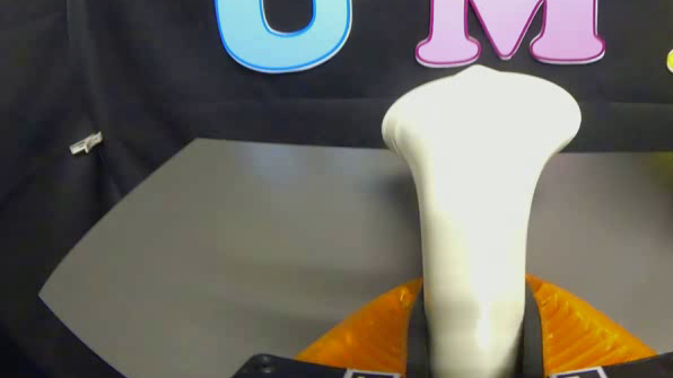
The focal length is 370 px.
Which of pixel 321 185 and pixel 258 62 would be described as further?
pixel 258 62

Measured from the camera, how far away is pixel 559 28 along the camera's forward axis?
49.1 centimetres

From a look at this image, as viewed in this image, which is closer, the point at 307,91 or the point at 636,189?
the point at 636,189

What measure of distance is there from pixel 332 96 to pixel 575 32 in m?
0.48

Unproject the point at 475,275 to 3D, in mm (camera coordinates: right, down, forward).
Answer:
(44, 35, 115)

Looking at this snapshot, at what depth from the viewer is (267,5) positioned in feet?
2.04

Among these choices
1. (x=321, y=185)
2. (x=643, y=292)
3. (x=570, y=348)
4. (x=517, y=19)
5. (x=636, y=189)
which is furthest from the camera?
(x=517, y=19)

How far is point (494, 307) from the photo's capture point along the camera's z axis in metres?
0.11

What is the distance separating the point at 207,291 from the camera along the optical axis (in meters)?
0.25

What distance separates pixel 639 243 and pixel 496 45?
506 millimetres

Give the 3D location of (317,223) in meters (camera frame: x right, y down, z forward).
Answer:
(-0.015, 0.030, 0.279)

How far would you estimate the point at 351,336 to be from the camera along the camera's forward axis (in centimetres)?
11.0

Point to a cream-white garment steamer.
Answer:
(475,202)

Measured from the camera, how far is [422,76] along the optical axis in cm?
62.6

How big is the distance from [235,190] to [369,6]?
456mm

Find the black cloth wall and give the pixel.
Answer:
(120, 44)

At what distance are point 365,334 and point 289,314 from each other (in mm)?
122

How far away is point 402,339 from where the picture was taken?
0.11m

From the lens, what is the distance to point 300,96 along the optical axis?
71.7 cm
